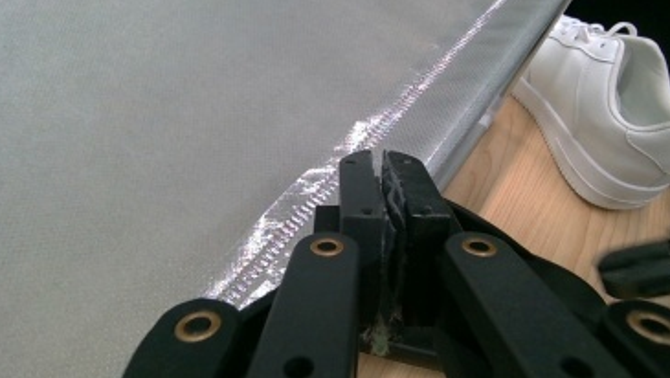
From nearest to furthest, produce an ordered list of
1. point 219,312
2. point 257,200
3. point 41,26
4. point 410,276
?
point 219,312 < point 410,276 < point 257,200 < point 41,26

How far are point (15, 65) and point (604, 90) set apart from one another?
0.39 m

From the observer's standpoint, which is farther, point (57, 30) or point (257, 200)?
point (57, 30)

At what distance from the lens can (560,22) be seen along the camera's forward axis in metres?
0.39

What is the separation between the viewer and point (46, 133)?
12.7cm

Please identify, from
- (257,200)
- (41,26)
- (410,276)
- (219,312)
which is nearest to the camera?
(219,312)

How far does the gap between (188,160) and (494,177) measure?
0.32 m

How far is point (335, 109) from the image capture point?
0.477 feet

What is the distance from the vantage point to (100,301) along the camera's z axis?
0.335 ft

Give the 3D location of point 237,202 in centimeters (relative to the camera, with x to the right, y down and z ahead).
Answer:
(-3.0, 0.4, 12.1)

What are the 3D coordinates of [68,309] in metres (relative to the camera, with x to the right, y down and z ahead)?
(-0.067, 0.030, 0.100)

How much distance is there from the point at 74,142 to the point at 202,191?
0.150 feet

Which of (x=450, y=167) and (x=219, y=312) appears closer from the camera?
(x=219, y=312)

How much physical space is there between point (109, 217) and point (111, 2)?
10.2 cm

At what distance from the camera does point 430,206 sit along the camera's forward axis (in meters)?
0.08

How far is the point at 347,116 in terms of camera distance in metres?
0.14

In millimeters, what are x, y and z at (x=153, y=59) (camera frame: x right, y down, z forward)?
(-68, -49, 149)

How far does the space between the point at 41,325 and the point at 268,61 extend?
11.0 cm

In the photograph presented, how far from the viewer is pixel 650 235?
361 mm

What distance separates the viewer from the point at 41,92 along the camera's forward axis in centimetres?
13.5

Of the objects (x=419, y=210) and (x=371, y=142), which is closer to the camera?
(x=419, y=210)

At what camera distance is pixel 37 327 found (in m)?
0.10

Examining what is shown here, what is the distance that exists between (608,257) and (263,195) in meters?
0.23
